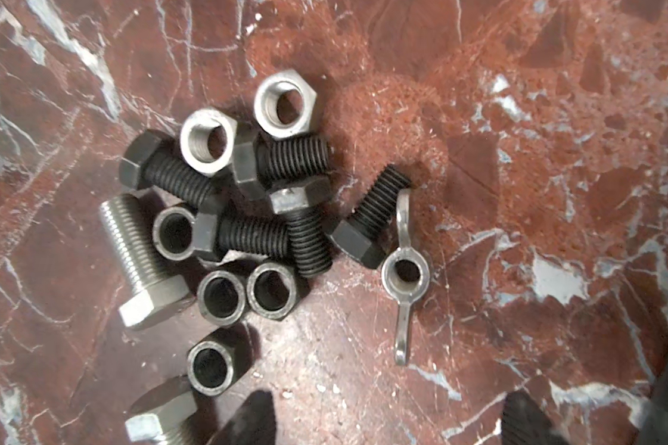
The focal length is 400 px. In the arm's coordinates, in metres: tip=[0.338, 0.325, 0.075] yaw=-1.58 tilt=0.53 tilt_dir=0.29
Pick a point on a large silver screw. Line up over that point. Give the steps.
Large silver screw: pixel (161, 413)
Where the gripper would land: (404, 334)
Error right in the image ~ -0.090 m
Error up in the image ~ -0.028 m
Image right, in the arm's axes = (cos(yaw), sin(yaw)) = (cos(-1.58), sin(-1.58)) = (-0.009, -1.000)
Image up, in the arm's axes = (-sin(yaw), cos(yaw)) = (1.000, -0.009)
Move = error right * image right + error up * image up = -0.090 * (-0.009, -1.000) + (-0.028) * (1.000, -0.009) = (-0.027, 0.090) m
New position = tip + move = (0.338, 0.325) + (-0.027, 0.090) = (0.311, 0.415) m
Length of the move = sqrt((-0.027)**2 + 0.090**2) = 0.094 m
Lined up before moving (within 0.02 m)? 0.094 >= 0.02, so no
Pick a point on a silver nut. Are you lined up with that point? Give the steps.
Silver nut: pixel (285, 83)
Where the gripper would land: (404, 334)
Error right in the image ~ -0.045 m
Error up in the image ~ 0.087 m
Image right, in the arm's axes = (cos(yaw), sin(yaw)) = (cos(-1.58), sin(-1.58)) = (-0.009, -1.000)
Image up, in the arm's axes = (-sin(yaw), cos(yaw)) = (1.000, -0.009)
Move = error right * image right + error up * image up = -0.045 * (-0.009, -1.000) + 0.087 * (1.000, -0.009) = (0.087, 0.044) m
New position = tip + move = (0.338, 0.325) + (0.087, 0.044) = (0.425, 0.369) m
Length of the move = sqrt(0.087**2 + 0.044**2) = 0.097 m
Lined up (within 0.02 m)? 0.097 >= 0.02, so no
